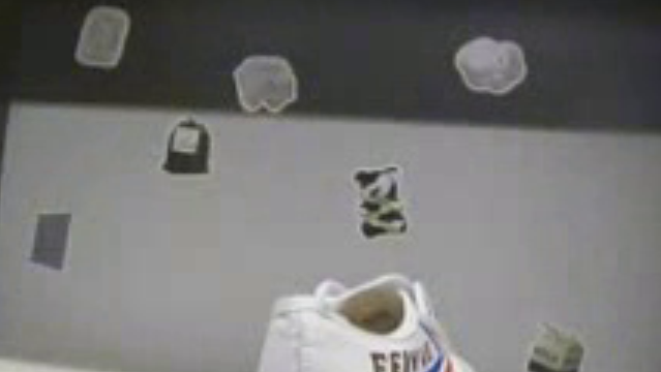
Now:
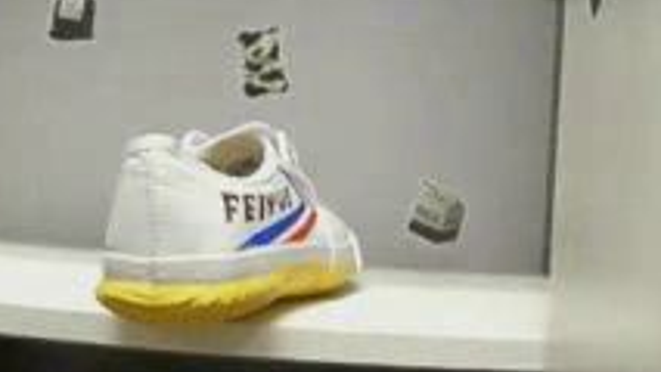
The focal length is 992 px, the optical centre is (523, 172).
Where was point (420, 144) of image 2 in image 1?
[540, 286]
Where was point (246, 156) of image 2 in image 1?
[384, 310]
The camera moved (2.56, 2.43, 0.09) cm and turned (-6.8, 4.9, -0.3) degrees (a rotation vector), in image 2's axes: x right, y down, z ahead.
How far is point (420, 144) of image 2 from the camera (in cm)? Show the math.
Same point in image 1: (540, 286)
Lens distortion: too large to triangulate
Estimated depth ≈ 67.2 cm
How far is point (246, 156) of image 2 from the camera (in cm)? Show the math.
Same point in image 1: (384, 310)
Lens distortion: too large to triangulate
Estimated depth ≈ 44.5 cm
